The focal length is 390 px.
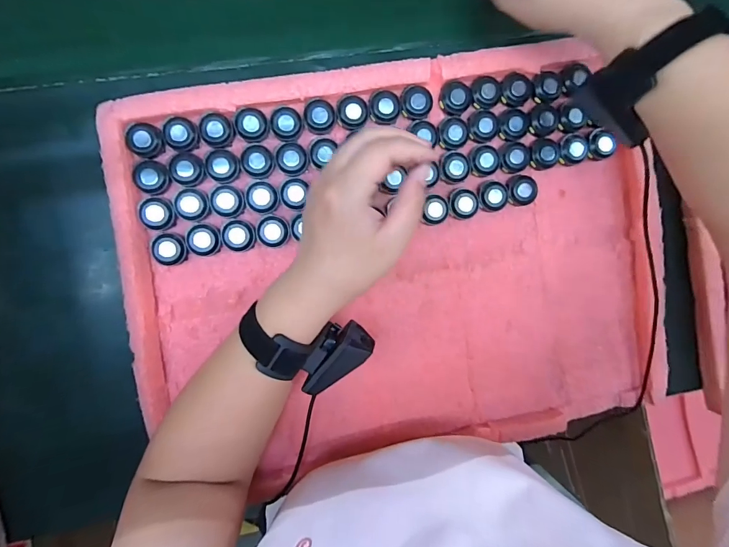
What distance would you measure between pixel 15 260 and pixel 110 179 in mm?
169

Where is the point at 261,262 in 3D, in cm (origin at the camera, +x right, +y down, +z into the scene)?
(-9.7, -1.1, 36.1)

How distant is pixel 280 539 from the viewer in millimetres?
272

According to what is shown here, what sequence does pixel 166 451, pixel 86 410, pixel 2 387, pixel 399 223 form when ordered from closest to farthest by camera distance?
pixel 399 223, pixel 166 451, pixel 2 387, pixel 86 410

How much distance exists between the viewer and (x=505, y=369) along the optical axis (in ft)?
1.316

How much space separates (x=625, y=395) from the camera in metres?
0.419

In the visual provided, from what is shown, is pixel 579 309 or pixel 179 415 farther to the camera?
pixel 579 309

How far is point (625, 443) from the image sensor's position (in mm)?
590

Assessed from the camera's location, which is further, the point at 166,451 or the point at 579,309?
the point at 579,309

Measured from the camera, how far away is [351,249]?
0.804 feet

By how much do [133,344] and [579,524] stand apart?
355 mm

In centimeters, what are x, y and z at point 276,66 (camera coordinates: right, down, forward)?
(-8.5, -20.0, 36.7)

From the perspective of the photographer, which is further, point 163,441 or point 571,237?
point 571,237

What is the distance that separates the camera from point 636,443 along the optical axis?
0.570m

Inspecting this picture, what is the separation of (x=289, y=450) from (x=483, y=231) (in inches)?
11.32

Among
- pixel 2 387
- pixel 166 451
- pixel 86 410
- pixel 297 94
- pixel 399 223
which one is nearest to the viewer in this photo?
pixel 399 223

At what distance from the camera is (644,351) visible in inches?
16.16

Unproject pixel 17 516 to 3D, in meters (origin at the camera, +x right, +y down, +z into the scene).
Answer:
(-0.336, 0.235, 0.380)

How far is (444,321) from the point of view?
38.8cm

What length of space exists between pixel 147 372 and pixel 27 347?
0.513 feet

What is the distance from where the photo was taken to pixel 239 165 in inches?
13.32
